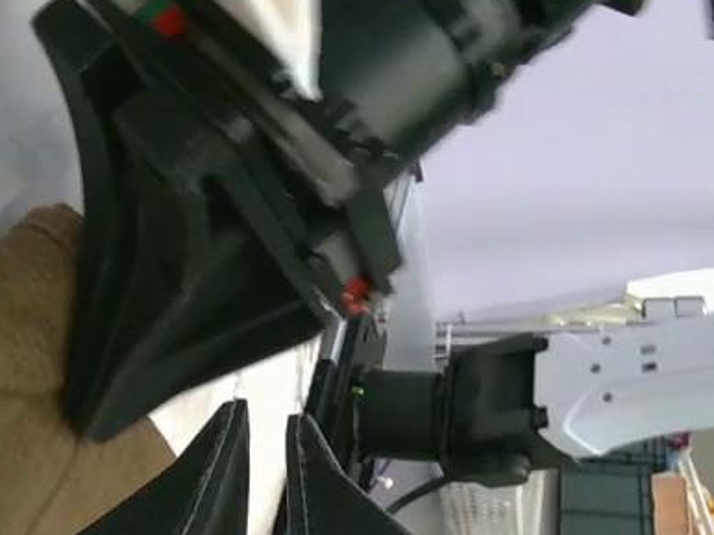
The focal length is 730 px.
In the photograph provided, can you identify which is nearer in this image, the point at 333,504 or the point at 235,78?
the point at 333,504

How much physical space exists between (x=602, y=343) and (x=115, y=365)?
0.304m

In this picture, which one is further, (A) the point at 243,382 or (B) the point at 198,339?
(A) the point at 243,382

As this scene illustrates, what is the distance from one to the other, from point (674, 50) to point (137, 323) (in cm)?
57.2

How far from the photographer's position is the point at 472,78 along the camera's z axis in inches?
6.81

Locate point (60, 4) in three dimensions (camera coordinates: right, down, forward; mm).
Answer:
(-59, -52, 145)

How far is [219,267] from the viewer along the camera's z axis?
0.561 ft

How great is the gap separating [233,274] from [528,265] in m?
0.669

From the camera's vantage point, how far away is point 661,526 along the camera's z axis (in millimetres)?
2308

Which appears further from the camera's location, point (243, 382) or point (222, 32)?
point (243, 382)

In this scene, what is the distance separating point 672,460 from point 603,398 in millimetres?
2308

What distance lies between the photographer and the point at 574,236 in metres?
0.781

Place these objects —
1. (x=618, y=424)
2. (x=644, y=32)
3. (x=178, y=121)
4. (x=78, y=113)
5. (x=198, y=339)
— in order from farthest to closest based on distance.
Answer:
(x=644, y=32) → (x=618, y=424) → (x=198, y=339) → (x=78, y=113) → (x=178, y=121)

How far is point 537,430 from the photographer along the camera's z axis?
41.9 cm

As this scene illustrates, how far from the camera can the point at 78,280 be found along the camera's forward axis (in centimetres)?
19.0

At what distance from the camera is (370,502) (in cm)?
9.4

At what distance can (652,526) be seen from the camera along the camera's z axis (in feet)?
7.578

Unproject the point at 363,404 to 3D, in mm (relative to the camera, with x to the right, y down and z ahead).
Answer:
(4, 93, 486)

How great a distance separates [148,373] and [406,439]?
0.305m

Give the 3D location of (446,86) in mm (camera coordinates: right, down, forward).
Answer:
(20, -40, 168)

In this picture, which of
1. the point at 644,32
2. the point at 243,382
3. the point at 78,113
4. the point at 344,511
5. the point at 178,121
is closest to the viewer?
the point at 344,511

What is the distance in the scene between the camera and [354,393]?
0.487 meters

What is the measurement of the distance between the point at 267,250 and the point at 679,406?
28.8 centimetres
